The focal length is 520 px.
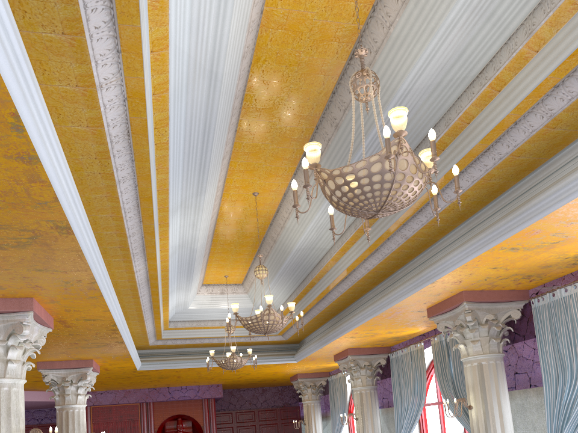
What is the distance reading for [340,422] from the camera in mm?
14341

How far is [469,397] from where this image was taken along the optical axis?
7093mm

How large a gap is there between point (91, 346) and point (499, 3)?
7627 mm

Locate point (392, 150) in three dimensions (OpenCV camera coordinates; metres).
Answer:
(0.60, -0.37, 3.21)

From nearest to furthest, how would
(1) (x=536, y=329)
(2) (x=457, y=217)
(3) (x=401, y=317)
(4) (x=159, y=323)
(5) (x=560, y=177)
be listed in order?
(5) (x=560, y=177), (2) (x=457, y=217), (1) (x=536, y=329), (3) (x=401, y=317), (4) (x=159, y=323)

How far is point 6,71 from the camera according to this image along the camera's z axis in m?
2.62

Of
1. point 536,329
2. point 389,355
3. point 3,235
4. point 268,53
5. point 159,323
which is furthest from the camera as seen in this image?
point 389,355

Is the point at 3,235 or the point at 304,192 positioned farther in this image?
the point at 304,192

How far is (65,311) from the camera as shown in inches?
255

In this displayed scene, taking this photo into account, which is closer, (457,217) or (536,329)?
(457,217)

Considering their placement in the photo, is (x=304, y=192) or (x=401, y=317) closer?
(x=304, y=192)

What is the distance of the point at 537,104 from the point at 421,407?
7125 millimetres

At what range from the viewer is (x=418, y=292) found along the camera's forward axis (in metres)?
7.01

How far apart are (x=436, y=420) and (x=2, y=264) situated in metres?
8.91

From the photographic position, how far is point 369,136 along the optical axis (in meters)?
5.72

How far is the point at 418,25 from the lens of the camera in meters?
4.57

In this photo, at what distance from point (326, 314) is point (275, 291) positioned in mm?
1227

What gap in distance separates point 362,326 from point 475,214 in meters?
3.58

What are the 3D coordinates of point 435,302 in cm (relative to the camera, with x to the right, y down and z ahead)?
(220, 126, 768)

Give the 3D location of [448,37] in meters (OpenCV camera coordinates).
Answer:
(1.24, -1.33, 4.52)

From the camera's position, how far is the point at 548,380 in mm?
6616

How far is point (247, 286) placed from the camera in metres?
11.7

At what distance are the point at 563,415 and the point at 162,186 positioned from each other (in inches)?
222
